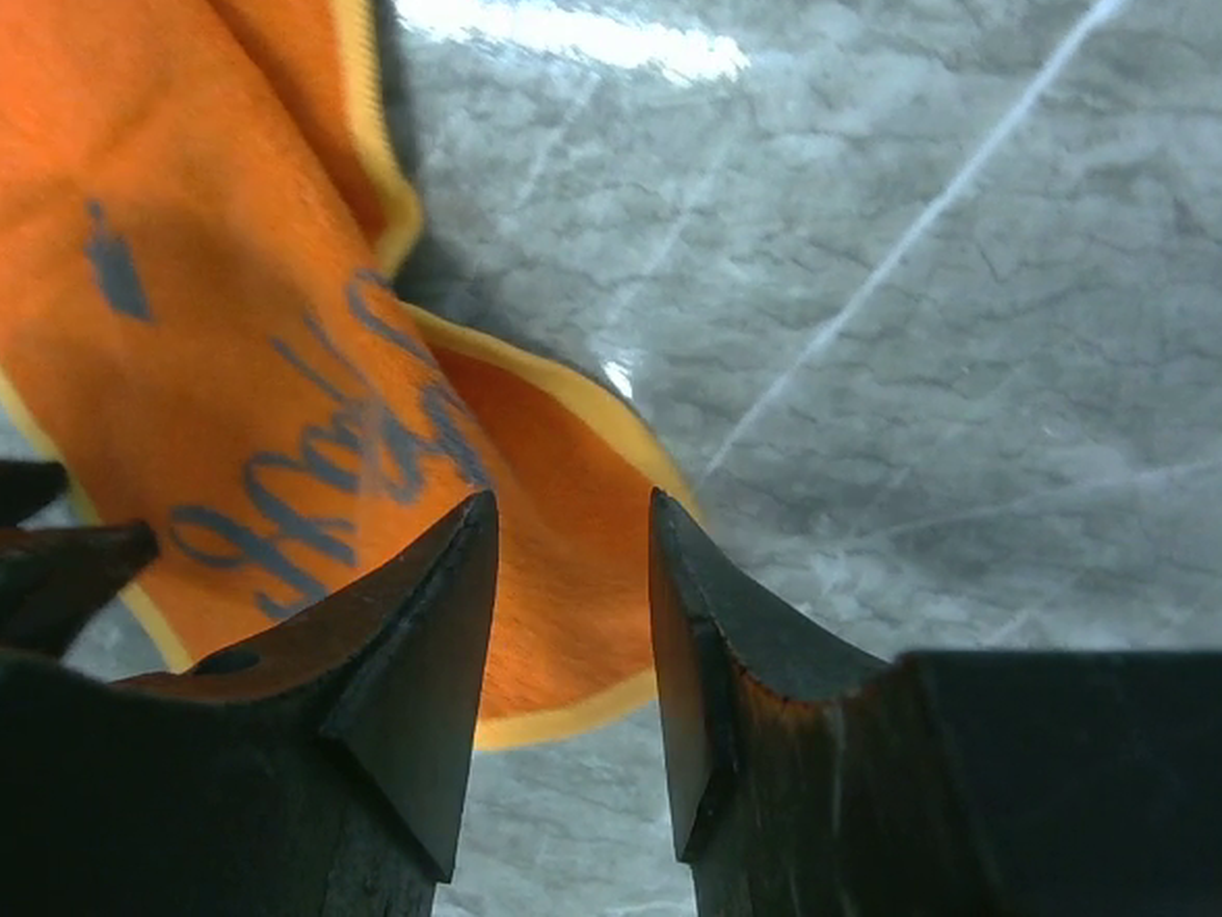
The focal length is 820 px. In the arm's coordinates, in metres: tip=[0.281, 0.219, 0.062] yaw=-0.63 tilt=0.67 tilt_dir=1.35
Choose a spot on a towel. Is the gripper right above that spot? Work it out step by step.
Towel: pixel (169, 211)
Spot straight below the gripper: (642, 437)
Error right in the picture: about -0.124 m
Error up in the picture: about 0.053 m
Picture right, in the arm's axes = (cos(yaw), sin(yaw)) = (cos(-0.63), sin(-0.63)) = (0.808, -0.589)
Picture up, in the arm's axes = (-sin(yaw), cos(yaw)) = (0.589, 0.808)
Move = error right * picture right + error up * picture up = -0.124 * (0.808, -0.589) + 0.053 * (0.589, 0.808) = (-0.069, 0.116) m
Target = tip + move = (0.281, 0.219) + (-0.069, 0.116) = (0.212, 0.335) m
Length of the move = sqrt((-0.069)^2 + 0.116^2) = 0.135 m
Lined up (within 0.02 m)? 0.135 >= 0.02, so no
